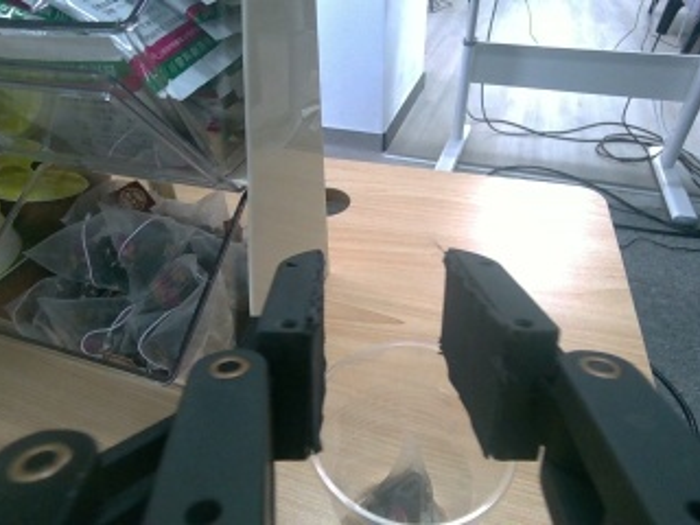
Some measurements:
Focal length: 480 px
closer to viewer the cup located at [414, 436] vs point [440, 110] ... the cup located at [414, 436]
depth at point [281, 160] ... 23.8 centimetres
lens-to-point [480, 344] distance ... 8.6 centimetres
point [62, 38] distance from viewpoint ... 15.6 centimetres
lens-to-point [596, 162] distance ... 174.5 centimetres
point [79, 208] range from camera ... 28.0 centimetres
